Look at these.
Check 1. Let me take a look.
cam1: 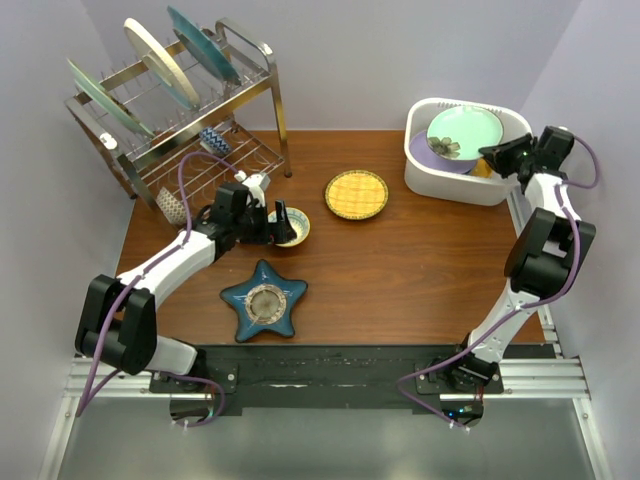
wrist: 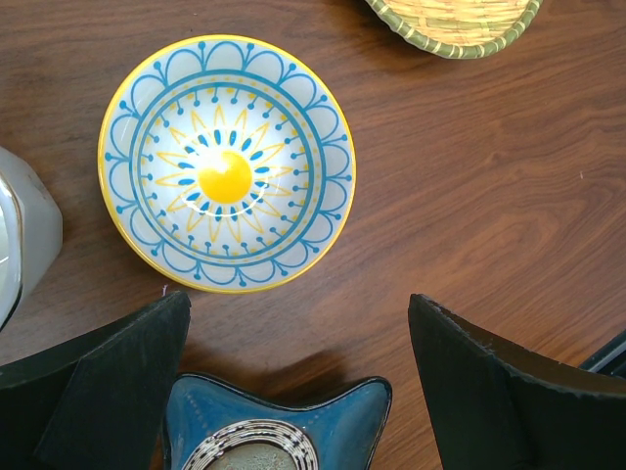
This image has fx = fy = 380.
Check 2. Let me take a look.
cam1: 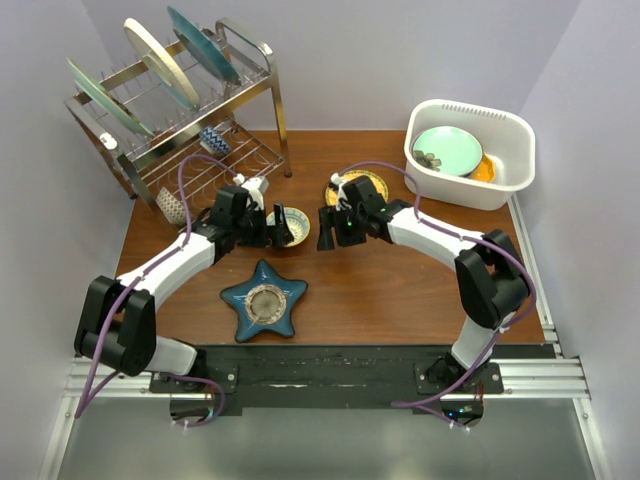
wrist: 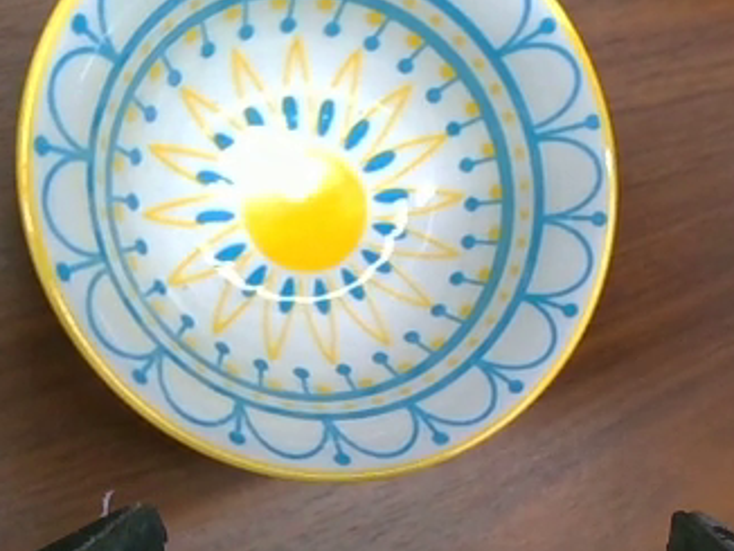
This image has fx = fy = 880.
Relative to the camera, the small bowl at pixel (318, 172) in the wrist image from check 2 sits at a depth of 22.3 cm.
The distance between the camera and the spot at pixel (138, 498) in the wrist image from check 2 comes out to 21.8 cm.
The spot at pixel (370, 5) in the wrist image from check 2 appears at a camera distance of 20.7 cm.
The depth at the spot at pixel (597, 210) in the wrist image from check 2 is 19.8 cm.
